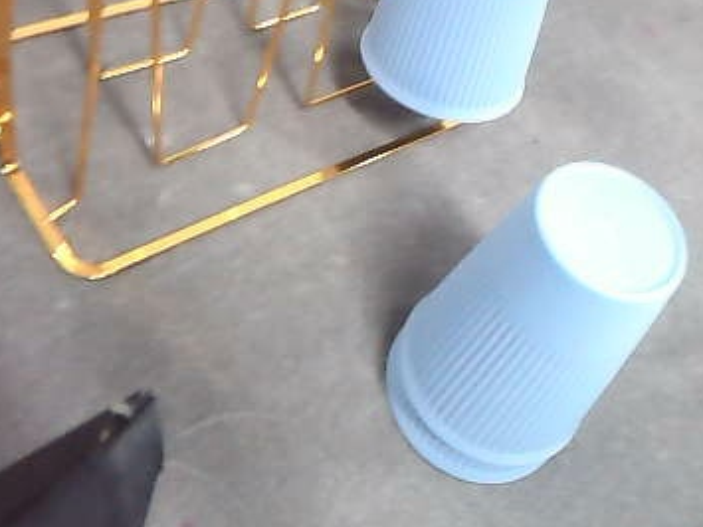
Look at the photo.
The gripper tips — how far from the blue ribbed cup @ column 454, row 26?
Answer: 0.281 meters
